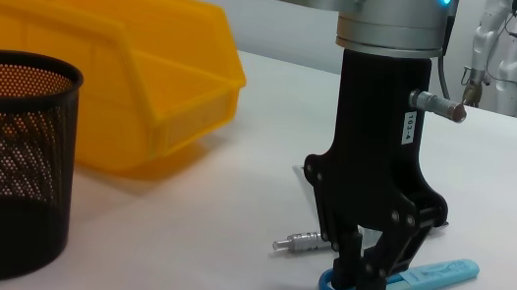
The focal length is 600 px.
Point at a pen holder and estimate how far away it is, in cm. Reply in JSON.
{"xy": [22, 155], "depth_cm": 30.7}
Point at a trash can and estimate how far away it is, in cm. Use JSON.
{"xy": [28, 175], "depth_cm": 31.4}
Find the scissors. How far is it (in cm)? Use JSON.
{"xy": [439, 275], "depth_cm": 39.0}
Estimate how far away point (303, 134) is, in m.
0.606
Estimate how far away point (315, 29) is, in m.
0.878
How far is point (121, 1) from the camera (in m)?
0.552
